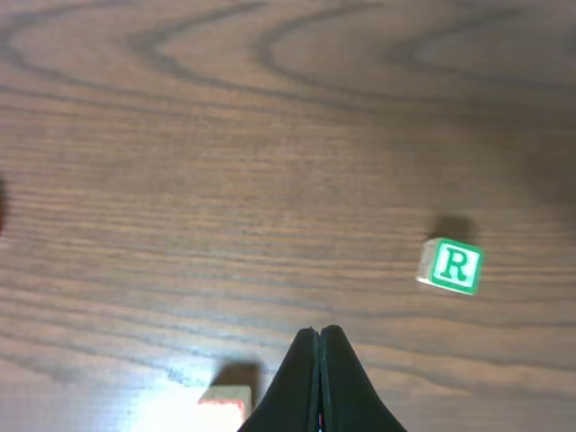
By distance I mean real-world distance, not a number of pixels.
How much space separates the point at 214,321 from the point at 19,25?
271 millimetres

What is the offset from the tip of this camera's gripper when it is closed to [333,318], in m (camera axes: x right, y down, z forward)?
(0.025, 0.037, 0.174)

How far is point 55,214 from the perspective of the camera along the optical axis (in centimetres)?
29.2

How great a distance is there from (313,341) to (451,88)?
260 millimetres

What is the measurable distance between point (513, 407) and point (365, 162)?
0.645 ft

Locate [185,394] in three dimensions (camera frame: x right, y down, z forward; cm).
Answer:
(-6.9, 12.2, 27.0)

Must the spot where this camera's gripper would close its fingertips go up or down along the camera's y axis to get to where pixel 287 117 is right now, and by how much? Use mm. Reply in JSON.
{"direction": "up", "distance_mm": 107}

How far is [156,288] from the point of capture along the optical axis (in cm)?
28.0

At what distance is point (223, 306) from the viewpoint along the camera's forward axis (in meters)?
0.275

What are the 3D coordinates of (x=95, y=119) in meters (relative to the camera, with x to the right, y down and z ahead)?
(-0.143, -0.072, 0.298)

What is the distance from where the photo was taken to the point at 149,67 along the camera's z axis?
0.984 feet

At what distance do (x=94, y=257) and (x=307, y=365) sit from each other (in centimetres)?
25.6

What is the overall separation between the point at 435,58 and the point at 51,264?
319 millimetres

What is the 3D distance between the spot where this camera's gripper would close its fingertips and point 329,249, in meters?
0.182

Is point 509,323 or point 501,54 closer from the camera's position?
point 509,323

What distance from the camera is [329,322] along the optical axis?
26.9 cm

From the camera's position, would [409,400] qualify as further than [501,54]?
No

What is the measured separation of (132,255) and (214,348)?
8.8cm

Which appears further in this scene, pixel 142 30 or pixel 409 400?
pixel 142 30

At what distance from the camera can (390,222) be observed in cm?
27.3

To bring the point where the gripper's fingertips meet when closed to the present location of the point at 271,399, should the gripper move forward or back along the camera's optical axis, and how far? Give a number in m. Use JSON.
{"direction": "back", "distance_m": 0.034}

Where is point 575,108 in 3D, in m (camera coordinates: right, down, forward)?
(0.214, -0.080, 0.273)

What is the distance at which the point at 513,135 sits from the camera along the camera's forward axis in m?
0.274

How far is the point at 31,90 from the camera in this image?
30.4cm

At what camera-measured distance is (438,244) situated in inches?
9.48
